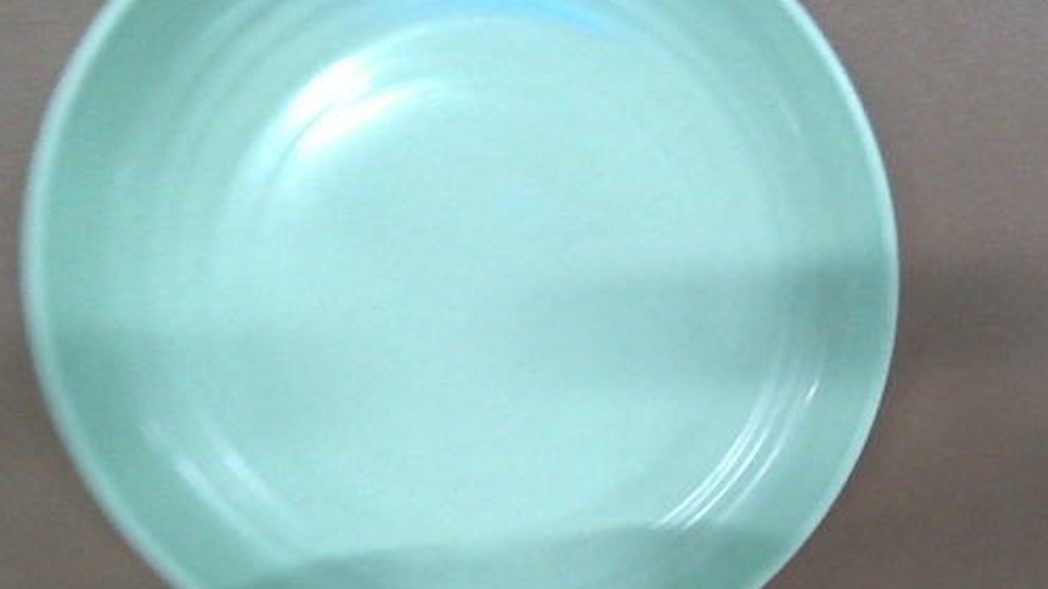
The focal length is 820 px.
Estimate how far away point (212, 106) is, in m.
0.188
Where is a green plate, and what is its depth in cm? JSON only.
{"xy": [462, 263], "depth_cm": 20.6}
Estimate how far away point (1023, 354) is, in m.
0.229
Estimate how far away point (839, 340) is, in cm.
20.7
